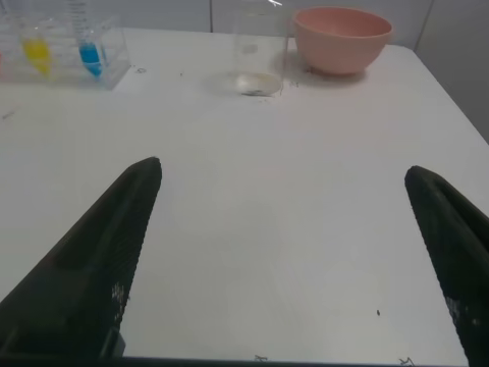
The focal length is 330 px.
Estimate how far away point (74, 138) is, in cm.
36.6
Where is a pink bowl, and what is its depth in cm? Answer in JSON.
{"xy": [351, 25], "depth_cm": 54.5}
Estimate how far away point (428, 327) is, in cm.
22.2
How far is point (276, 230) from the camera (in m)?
0.280
